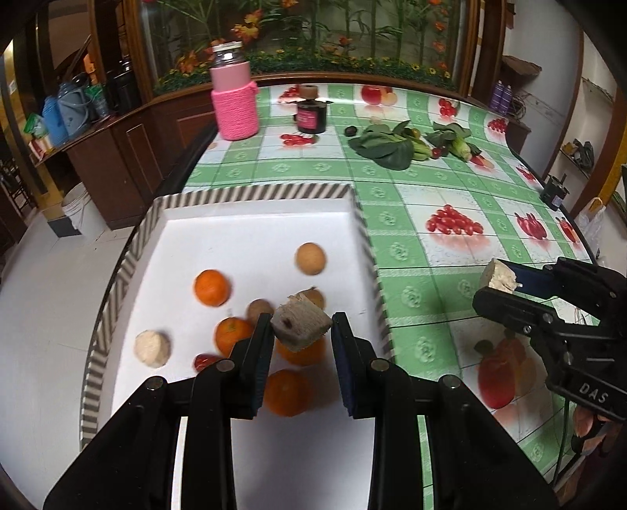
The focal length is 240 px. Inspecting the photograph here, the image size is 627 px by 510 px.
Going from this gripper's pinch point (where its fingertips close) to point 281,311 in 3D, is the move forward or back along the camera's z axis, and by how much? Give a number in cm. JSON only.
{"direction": "back", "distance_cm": 2.2}

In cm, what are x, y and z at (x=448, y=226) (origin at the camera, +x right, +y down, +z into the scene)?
(18.0, -3.8, 25.7)

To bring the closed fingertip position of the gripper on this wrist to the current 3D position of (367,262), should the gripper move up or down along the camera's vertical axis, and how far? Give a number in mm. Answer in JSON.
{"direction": "up", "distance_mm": 31}

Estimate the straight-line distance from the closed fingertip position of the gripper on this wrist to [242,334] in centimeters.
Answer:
5.0

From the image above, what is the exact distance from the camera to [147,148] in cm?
106.8

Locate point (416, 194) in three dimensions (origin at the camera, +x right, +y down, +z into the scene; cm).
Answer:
(15.4, -8.4, 29.3)

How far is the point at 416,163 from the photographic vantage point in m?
0.346

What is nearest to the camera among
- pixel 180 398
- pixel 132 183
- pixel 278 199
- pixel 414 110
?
pixel 180 398

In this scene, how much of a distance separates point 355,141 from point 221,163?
0.226 m

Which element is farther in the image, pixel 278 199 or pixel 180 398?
pixel 278 199

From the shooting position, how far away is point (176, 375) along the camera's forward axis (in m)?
0.157

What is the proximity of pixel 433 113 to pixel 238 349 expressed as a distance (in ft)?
2.156

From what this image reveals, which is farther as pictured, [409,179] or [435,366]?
[409,179]

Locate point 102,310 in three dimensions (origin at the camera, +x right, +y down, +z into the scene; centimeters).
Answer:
(-20.8, 5.6, 18.4)

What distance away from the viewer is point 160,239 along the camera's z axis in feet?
0.804

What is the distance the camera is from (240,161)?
350mm

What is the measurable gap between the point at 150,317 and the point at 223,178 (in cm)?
21.7

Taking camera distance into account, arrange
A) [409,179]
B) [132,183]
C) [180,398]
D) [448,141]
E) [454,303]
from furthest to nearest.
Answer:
[132,183]
[448,141]
[409,179]
[454,303]
[180,398]

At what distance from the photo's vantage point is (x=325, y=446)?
0.127m

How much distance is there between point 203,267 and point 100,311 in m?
0.131

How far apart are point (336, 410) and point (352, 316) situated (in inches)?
3.00

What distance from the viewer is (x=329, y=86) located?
45.6cm

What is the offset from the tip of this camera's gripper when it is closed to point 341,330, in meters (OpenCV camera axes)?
(0.018, -0.002, -0.028)

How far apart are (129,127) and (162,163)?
33.8cm

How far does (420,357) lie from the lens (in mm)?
165

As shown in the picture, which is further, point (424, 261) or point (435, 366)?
point (424, 261)

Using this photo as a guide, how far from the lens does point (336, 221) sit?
0.256m
